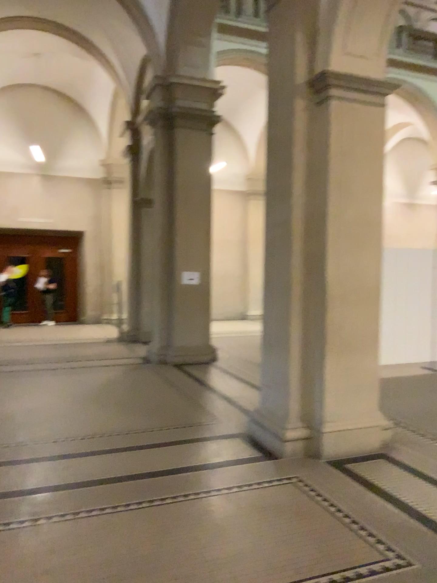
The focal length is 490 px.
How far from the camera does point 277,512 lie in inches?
122

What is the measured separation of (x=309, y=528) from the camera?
2920 millimetres

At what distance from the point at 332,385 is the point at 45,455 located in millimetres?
2455

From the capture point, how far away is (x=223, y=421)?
4.92 m

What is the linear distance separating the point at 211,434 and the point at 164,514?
1.51 m

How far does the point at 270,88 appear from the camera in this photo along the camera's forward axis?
13.9 feet

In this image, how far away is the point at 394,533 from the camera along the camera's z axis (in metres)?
2.87

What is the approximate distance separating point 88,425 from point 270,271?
2335 mm

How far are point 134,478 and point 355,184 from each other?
9.66 feet

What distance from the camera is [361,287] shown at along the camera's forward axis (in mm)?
4207

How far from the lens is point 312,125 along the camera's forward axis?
13.4ft

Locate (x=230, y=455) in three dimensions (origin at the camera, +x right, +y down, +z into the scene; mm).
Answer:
(87, 1377, 4055)

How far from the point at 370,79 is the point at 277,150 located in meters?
0.96

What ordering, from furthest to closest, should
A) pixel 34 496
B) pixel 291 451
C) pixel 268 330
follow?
pixel 268 330 > pixel 291 451 > pixel 34 496

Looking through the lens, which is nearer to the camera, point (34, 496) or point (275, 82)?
point (34, 496)

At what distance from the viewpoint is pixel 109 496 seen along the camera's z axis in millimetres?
3305

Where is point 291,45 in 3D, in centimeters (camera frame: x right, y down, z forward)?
(60, -205, 409)

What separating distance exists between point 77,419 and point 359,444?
2758mm

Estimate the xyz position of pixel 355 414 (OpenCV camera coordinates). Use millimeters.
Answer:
(1175, 1080, 4223)

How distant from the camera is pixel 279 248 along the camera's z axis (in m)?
4.20

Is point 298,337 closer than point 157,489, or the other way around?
point 157,489

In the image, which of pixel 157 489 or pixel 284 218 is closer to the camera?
pixel 157 489

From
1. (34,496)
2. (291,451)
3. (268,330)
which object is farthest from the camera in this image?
(268,330)
